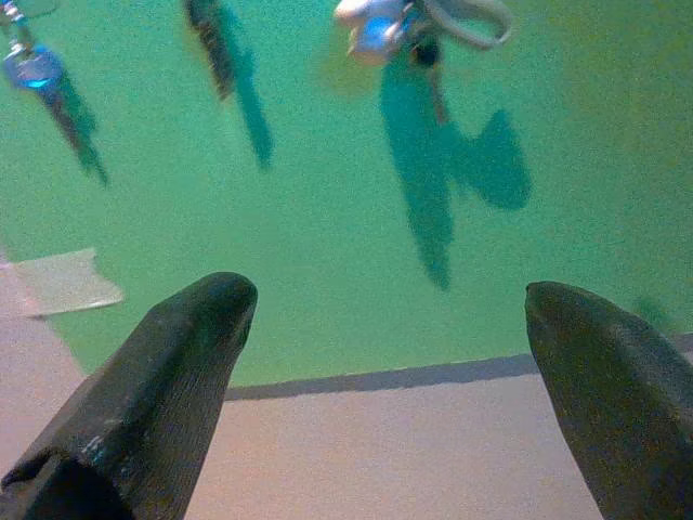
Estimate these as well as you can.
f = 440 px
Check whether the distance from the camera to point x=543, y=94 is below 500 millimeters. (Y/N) Y
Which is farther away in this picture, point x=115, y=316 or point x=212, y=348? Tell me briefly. Of the two, point x=115, y=316 and point x=212, y=348, the farther is point x=115, y=316.
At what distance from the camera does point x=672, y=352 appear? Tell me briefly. From the lens, point x=672, y=352 is about 69 millimeters away.
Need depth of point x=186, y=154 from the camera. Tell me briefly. The camera is separated from point x=186, y=154 by 249 millimeters.
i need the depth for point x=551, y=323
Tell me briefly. The depth of point x=551, y=323 is 90 millimeters.
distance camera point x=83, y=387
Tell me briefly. The z-distance from the camera to point x=83, y=387 is 64 millimeters.
